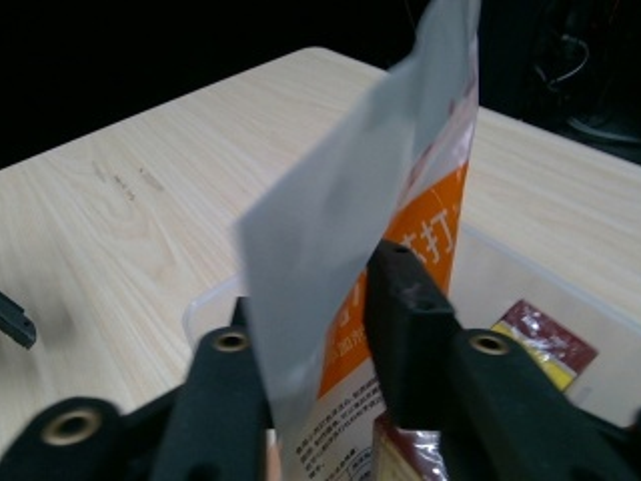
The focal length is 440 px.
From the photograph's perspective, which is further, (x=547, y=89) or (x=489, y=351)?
(x=547, y=89)

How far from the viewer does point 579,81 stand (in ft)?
5.055

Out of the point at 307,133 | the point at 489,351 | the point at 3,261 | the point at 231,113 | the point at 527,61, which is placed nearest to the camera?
the point at 489,351

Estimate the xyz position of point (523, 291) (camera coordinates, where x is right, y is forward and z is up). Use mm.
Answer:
(86, 191, -22)

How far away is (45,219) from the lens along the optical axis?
37.4cm

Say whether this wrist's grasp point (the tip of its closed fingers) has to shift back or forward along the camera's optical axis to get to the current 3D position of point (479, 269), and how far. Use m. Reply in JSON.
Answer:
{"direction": "forward", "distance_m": 0.092}

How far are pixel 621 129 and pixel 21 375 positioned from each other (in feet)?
6.139

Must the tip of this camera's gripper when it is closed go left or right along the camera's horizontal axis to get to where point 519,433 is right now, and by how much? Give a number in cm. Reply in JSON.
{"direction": "right", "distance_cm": 2.2}

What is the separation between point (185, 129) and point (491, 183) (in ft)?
1.042

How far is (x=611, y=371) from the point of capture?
174 mm

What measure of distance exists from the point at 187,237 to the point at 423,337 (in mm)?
301

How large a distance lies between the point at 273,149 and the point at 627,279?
0.999 feet

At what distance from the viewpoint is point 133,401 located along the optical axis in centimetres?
24.7

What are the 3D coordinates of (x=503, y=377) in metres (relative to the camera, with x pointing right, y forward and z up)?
(0.025, 0.062, -0.019)

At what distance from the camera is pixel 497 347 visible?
0.226 feet

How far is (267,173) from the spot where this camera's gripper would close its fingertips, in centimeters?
30.3

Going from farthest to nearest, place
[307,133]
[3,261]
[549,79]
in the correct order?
[549,79] → [307,133] → [3,261]

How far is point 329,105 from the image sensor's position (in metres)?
0.487

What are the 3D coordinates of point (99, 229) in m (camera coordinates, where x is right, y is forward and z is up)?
(-0.189, 0.360, 0.009)

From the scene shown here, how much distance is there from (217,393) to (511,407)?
3.8 cm

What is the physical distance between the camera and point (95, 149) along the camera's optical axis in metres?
0.458

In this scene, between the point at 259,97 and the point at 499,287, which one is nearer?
the point at 499,287

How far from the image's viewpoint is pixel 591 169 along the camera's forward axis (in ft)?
1.246

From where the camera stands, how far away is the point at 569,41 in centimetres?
149.8

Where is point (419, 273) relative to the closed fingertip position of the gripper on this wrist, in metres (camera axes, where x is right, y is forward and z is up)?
(0.017, -0.031, 0.000)

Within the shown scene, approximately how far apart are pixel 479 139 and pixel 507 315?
1.093 feet

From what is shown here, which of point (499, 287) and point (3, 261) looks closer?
point (499, 287)
